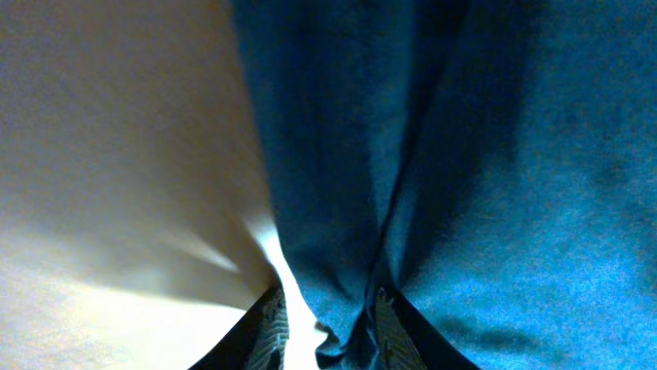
Q1. What lateral and vertical jog brings the TCP onto the line toward the navy garment near 457,113? Reply in plain English.
A1. 3.4 centimeters to the right and 5.1 centimeters up.

